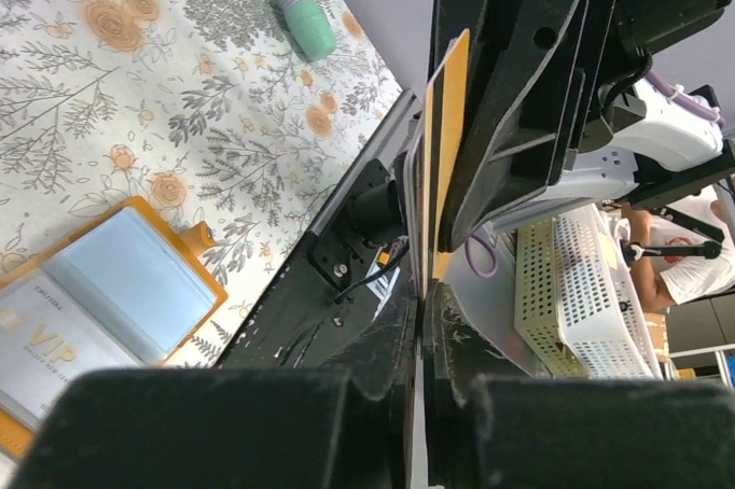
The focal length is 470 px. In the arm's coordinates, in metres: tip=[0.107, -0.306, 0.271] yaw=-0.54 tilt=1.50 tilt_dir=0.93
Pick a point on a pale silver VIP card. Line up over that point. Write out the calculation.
Pale silver VIP card: at (39, 343)
Where the gripper would land: (78, 404)
Offset right in the image ≈ -0.034 m
Offset up in the image ≈ 0.026 m
Image right, in the arm's axes = (cos(yaw), sin(yaw)) = (cos(-0.54), sin(-0.54)) = (0.858, -0.514)
Image up, in the arm's axes = (-sin(yaw), cos(yaw)) = (0.514, 0.858)
Move = offset right × image right + offset up × image up = -0.034 × (0.858, -0.514) + 0.026 × (0.514, 0.858) = (-0.016, 0.040) m
Goal = tip + move = (0.107, -0.306) + (-0.016, 0.040) = (0.091, -0.266) m
Length of the move = √((-0.016)² + 0.040²) = 0.043 m
Lined up to begin with (within 0.02 m)? 0.043 ≥ 0.02, so no
